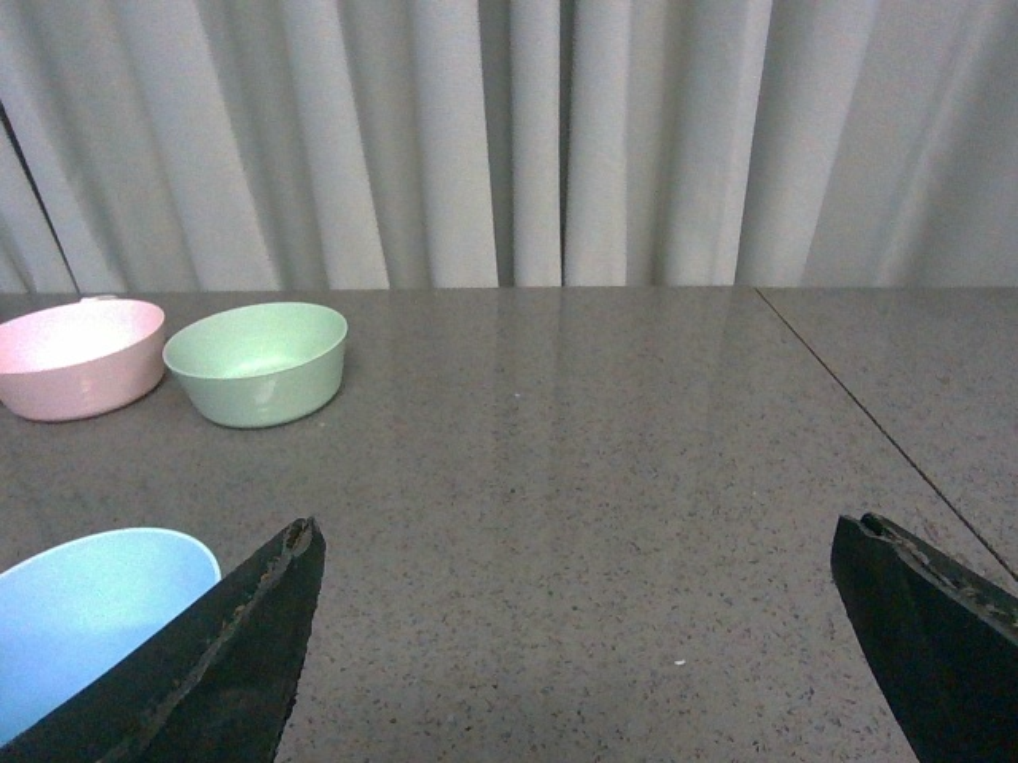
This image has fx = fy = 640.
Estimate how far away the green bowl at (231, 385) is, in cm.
38.6
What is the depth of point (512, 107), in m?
0.57
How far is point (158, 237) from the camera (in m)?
0.64
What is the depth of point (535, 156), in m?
0.58
